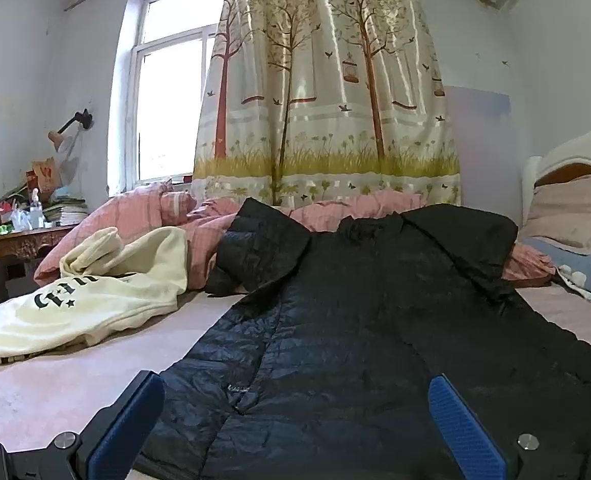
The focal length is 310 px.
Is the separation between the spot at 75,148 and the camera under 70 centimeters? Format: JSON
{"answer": false}

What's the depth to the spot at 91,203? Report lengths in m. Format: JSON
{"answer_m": 1.571}

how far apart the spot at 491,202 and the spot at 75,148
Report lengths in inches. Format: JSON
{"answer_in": 93.1}

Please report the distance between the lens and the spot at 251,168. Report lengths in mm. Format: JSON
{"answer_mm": 1284}

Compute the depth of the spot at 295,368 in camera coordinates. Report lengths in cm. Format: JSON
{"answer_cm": 30.1}

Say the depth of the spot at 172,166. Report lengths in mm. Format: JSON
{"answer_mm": 1688}

